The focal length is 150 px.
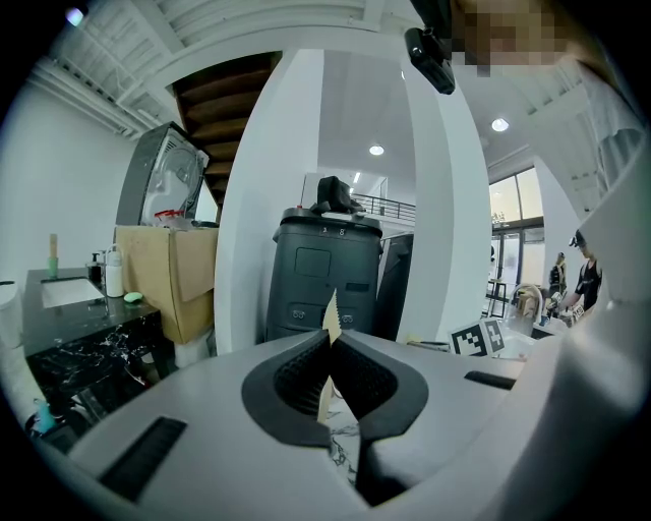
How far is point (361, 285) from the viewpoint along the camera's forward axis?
0.719 m

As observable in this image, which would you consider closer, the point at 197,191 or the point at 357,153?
the point at 197,191

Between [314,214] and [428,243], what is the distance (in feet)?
1.542

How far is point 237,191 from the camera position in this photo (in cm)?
59.2

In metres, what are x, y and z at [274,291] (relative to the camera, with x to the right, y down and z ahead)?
(-0.260, 0.171, 0.721)

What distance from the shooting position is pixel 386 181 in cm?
608.5

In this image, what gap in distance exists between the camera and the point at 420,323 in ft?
1.614

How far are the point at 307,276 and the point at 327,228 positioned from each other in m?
0.237

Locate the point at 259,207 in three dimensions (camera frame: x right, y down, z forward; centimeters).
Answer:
(-37.0, -27.4, 78.4)

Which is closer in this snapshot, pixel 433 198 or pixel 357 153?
pixel 433 198

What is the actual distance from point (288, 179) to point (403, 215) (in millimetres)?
6262

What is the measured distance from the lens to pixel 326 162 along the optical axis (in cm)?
584.9

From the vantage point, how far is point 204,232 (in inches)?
21.08

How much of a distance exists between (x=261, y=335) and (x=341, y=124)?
232.37 inches

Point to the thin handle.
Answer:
[331, 317]

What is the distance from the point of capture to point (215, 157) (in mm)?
1533

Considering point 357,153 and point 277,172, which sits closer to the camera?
point 277,172

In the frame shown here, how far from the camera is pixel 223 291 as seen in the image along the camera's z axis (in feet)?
1.968
